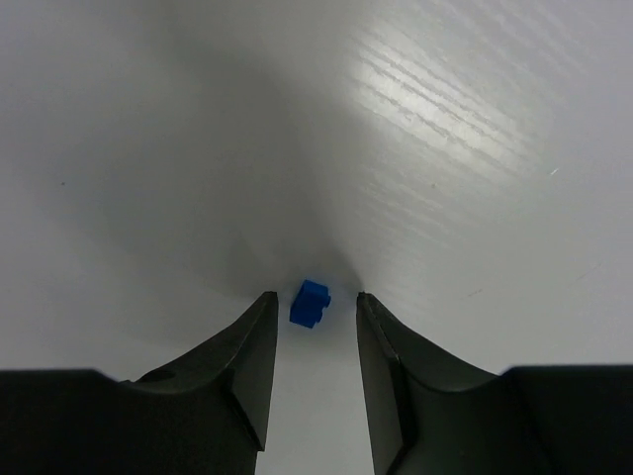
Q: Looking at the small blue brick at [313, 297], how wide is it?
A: roughly 0.011 m
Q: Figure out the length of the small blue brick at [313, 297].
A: roughly 0.017 m
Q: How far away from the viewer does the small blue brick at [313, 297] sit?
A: roughly 0.148 m
